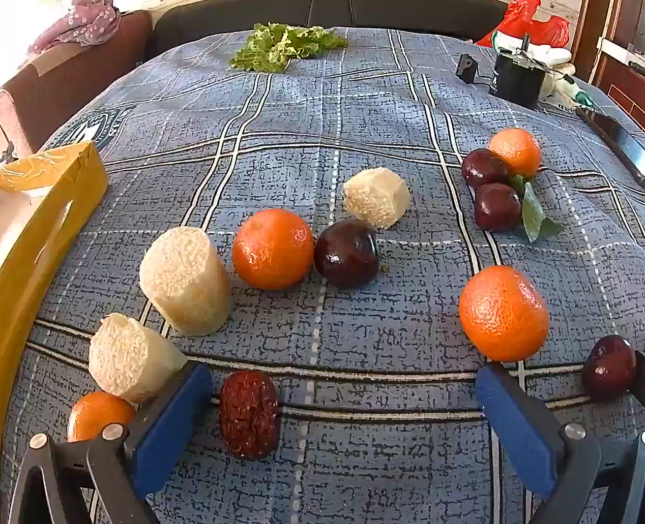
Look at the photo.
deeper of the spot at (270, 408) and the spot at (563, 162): spot at (563, 162)
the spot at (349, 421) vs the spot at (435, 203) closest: spot at (349, 421)
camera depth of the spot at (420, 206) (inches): 6.4
